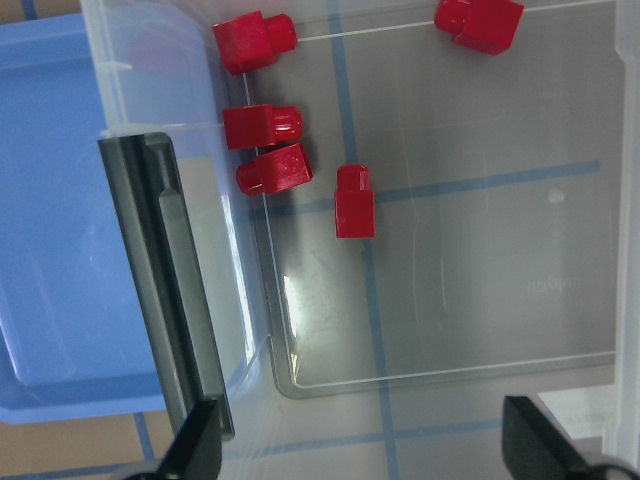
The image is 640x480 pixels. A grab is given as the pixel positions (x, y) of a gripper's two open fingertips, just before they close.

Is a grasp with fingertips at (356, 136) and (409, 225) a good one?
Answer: No

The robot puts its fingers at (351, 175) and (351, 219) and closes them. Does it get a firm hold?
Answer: No

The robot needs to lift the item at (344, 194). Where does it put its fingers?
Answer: [[321, 198], [384, 196]]

